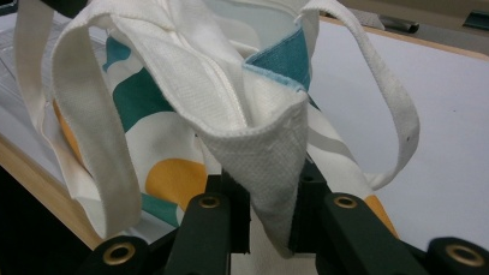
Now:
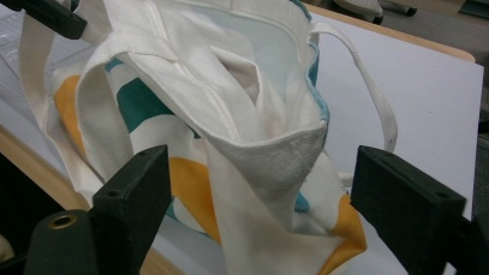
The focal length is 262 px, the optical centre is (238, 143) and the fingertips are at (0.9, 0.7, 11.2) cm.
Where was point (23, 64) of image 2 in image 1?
[18, 53]
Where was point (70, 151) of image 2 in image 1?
[66, 154]
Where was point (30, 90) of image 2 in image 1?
[26, 85]
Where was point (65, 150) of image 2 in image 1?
[61, 153]
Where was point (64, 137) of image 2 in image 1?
[61, 140]
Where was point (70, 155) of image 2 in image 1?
[66, 158]
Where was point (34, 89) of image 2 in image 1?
[30, 83]
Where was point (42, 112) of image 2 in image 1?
[38, 108]
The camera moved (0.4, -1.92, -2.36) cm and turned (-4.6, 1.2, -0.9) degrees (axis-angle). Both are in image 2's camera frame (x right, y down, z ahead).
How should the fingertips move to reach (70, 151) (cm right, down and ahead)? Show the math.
Same point in image 1: (66, 154)
Lens distortion: small
Corrected for the turn = (66, 154) rotated by (4.6, -1.2, 0.9) degrees = (58, 130)
Parallax in y = 130 − 151 = -21 px
Pixels from centre = 130 − 143 = -13 px
Depth = (focal length × move down − pixels from centre × move ahead) / parallax = (262 × (-1.92) − (-13) × (-2.36)) / (-21) = (-503.04 − 30.68) / (-21) = -533.72 / (-21) = 25.4 cm
Right of the camera ≈ -16.5 cm
Down from the camera ≈ 0.8 cm
From the fingertips = (right, down, depth) − fingertips = (-16.5, 0.8, 25.4) − (0.9, 0.7, 11.2) = (-17.4, 0.1, 14.2) cm
If I closed now, would that point be between the fingertips? no
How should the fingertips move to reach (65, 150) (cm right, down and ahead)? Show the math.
Same point in image 1: (61, 153)
Lens distortion: small
Corrected for the turn = (61, 153) rotated by (4.6, -1.2, 0.9) degrees = (53, 129)
Parallax in y = 129 − 150 = -21 px
Pixels from centre = 129 − 143 = -14 px
Depth = (focal length × move down − pixels from centre × move ahead) / parallax = (262 × (-1.92) − (-14) × (-2.36)) / (-21) = (-503.04 − 33.04) / (-21) = -536.08 / (-21) = 25.5 cm
Right of the camera ≈ -17.0 cm
Down from the camera ≈ 0.7 cm
From the fingertips = (right, down, depth) − fingertips = (-17.0, 0.7, 25.5) − (0.9, 0.7, 11.2) = (-17.9, 0.0, 14.3) cm
If I closed now, would that point be between the fingertips? no
